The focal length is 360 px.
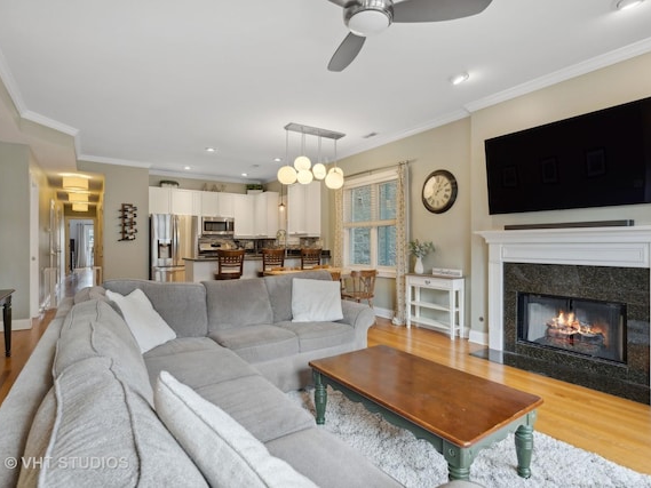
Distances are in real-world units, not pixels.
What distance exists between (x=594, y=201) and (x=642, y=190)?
0.34 metres

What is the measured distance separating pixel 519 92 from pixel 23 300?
6.67m

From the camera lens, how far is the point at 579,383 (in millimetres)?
3031

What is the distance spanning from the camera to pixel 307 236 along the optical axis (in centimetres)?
734

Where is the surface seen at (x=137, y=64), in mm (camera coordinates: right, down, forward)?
(-1677, -1608, 3254)

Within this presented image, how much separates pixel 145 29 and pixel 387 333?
13.4ft

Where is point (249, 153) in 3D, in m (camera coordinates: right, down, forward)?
(-1.32, -1.59, 6.34)

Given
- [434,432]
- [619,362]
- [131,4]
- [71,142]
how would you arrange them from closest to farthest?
[434,432]
[131,4]
[619,362]
[71,142]

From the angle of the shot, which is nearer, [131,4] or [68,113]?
[131,4]

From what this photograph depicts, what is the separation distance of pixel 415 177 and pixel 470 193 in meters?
1.01

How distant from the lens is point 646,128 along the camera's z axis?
2851 millimetres

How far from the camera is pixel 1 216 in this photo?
487 centimetres

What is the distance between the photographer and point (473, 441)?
56.8 inches

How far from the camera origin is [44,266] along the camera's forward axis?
261 inches

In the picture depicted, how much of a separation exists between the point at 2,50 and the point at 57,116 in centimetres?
162

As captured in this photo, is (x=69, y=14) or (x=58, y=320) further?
(x=69, y=14)

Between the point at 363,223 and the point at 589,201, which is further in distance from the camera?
the point at 363,223

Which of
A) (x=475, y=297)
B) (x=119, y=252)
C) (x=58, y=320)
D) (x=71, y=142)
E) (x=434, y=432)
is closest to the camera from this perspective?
(x=434, y=432)

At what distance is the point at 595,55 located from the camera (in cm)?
311

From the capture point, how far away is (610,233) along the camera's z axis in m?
3.03

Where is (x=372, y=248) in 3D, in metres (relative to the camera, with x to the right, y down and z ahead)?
(0.79, 0.08, 5.99)

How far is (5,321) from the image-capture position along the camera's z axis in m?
3.59

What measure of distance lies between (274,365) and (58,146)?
4.52 m
